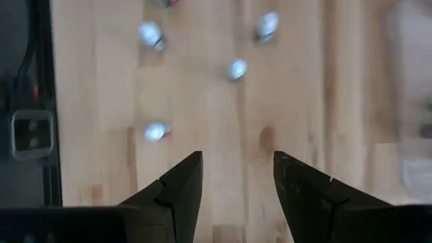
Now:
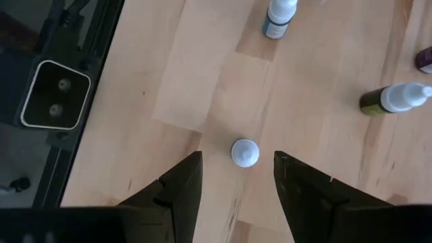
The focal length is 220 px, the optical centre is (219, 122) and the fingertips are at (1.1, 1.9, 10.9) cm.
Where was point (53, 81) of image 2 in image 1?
[25, 126]
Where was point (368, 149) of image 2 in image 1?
[240, 106]
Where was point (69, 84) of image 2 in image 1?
[35, 125]
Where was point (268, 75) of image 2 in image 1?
[164, 77]
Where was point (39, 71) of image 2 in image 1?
[14, 122]
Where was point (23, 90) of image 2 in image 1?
[8, 140]
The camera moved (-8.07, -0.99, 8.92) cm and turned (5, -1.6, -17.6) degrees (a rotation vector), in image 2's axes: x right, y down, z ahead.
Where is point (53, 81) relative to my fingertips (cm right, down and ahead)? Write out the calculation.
In image 1: (25, 126)
Lens distortion: small, but the point shifts too little to triangulate reliably
Estimated depth ≈ 14.0 cm
Right of the camera = (x - centre x) * depth / focal length = (53 - 219) * 14.0 / 220 = -10.6 cm
Down from the camera = (y - centre y) * depth / focal length = (81 - 122) * 14.0 / 220 = -2.6 cm
Offset = (right, down, depth) - fingertips = (-10.6, -2.6, 14.0) - (1.1, 1.9, 10.9) = (-11.7, -4.5, 3.1) cm
Between the fingers? no
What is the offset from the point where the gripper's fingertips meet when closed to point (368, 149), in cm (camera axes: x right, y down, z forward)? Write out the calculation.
In image 1: (240, 106)
Lens distortion: small
With the camera's turn undone = (240, 106) rotated by (-5, 1.6, 17.6) degrees = (247, 133)
Shift in x = 247 - 368 = -121 px
Pixels from centre = 247 - 219 = 28 px
Depth = (focal length * move right - pixels from centre * move ahead) / shift = (220 * (-8.07) - 28 * 8.92) / (-121) = (-1775.4 - 249.76) / (-121) = -2025.16 / (-121) = 16.7 cm
Right of the camera = (x - centre x) * depth / focal length = (368 - 219) * 16.7 / 220 = 11.3 cm
Down from the camera = (y - centre y) * depth / focal length = (149 - 122) * 16.7 / 220 = 2.0 cm
Offset = (right, down, depth) - fingertips = (11.3, 2.0, 16.7) - (1.1, 1.9, 10.9) = (10.2, 0.1, 5.8) cm
Between the fingers? no
